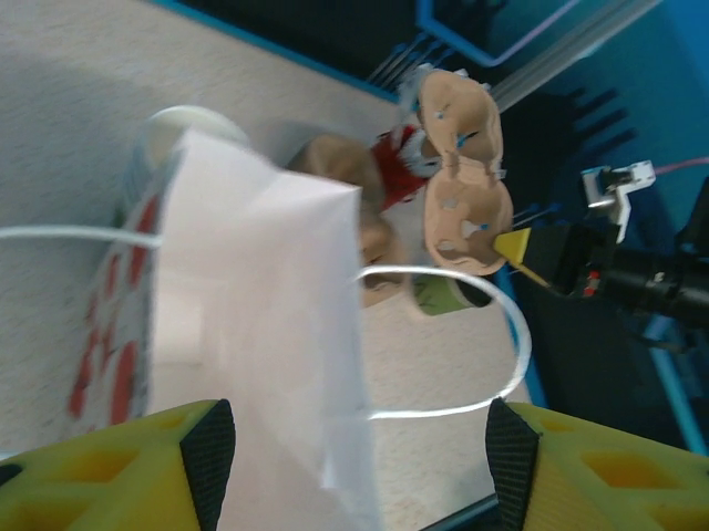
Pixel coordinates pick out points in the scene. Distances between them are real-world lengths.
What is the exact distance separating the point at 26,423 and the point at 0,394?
3.0 centimetres

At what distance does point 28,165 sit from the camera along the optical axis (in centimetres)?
40.4

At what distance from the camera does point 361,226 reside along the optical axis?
51.9 centimetres

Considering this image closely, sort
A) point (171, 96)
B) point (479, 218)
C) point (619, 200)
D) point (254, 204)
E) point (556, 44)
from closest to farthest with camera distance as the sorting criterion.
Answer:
point (254, 204), point (619, 200), point (479, 218), point (171, 96), point (556, 44)

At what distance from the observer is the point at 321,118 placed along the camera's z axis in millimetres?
696

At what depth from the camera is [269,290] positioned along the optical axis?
34.8 cm

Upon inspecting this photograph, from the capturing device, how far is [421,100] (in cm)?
42.4

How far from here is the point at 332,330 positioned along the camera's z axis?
0.266 m

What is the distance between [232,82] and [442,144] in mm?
342

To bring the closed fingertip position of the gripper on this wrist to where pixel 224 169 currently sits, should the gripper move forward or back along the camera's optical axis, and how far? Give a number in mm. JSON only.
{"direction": "forward", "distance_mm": 146}

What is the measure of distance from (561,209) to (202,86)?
66.8 cm

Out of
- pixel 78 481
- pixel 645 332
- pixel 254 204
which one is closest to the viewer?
pixel 78 481

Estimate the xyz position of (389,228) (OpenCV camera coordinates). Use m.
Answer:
(0.044, -0.046, 0.549)

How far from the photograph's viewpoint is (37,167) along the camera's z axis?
409mm

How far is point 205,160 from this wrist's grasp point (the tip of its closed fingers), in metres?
0.184

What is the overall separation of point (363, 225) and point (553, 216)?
0.495 meters

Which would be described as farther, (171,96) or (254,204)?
(171,96)

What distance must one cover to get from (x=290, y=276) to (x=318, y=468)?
0.131 m

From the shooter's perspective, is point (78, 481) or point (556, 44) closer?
point (78, 481)

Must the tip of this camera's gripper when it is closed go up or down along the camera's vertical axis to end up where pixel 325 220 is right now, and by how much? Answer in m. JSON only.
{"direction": "up", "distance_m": 0.063}

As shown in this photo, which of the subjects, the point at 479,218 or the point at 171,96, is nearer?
the point at 479,218

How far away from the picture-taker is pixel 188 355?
43.5 cm

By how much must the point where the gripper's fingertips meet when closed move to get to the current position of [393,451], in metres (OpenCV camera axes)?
(0.049, 0.206, 0.457)

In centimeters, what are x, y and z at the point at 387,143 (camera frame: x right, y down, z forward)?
(4.6, -17.2, 60.9)

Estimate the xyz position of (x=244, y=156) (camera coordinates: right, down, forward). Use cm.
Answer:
(-5.9, -5.9, 23.3)

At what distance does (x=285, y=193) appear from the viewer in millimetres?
257

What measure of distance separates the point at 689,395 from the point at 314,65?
803mm
